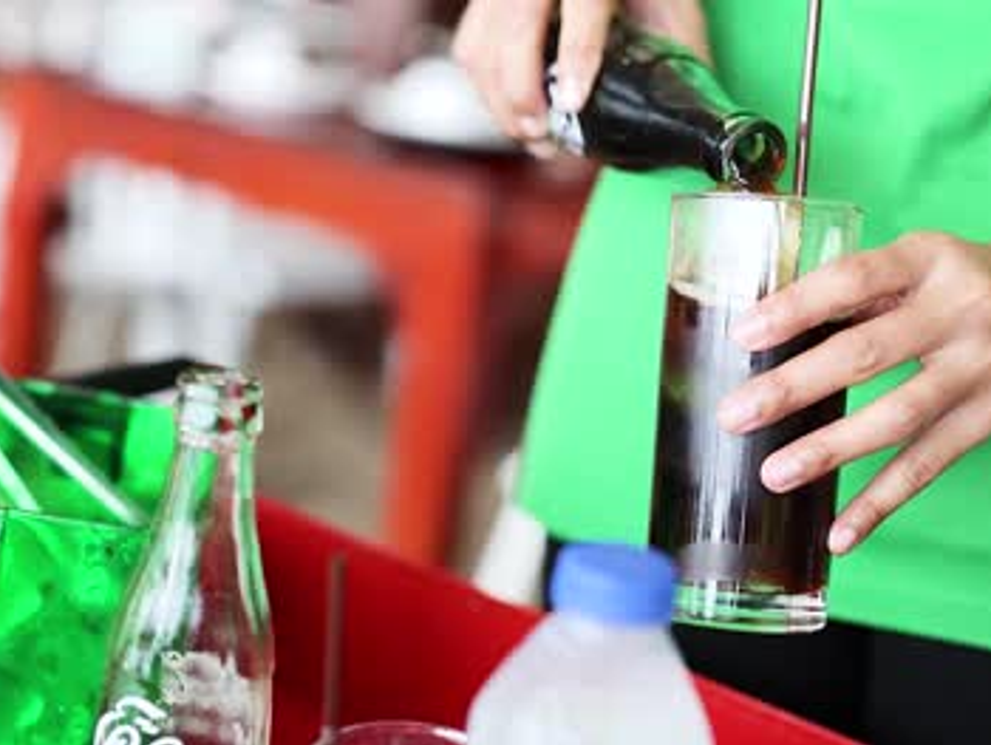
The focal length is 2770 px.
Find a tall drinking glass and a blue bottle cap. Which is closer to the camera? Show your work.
Tall drinking glass: at (720, 465), depth: about 85.9 cm
Blue bottle cap: at (615, 584), depth: about 73.6 cm
Depths: 73.6 < 85.9
Closer: blue bottle cap
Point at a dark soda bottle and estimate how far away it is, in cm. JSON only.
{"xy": [666, 114], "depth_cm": 95.6}
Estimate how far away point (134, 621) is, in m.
0.85
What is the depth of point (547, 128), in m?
1.01
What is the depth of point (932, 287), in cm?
87.3
